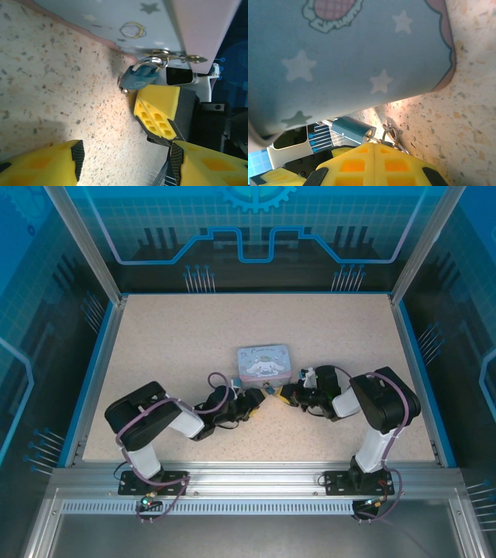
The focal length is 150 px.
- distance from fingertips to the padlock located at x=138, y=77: 51 mm
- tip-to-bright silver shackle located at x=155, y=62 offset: Right by 19 mm, up by 46 mm, forward by 31 mm
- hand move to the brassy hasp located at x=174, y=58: Right by 33 mm, up by 47 mm, forward by 35 mm
